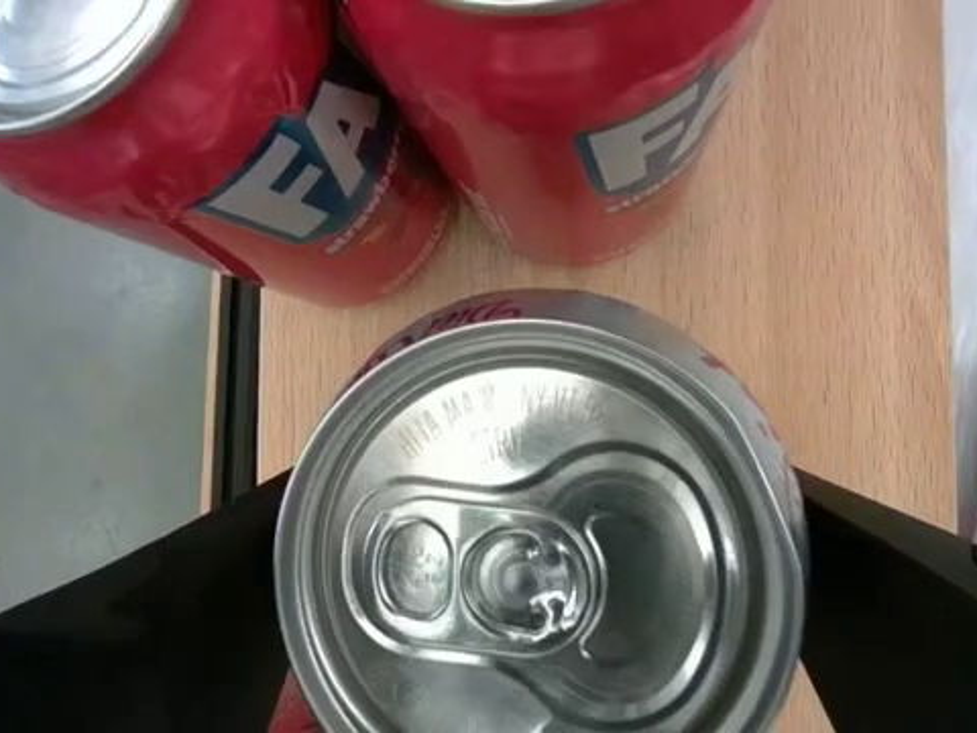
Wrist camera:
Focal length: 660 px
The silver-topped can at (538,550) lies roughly 35 mm from the fingertips.
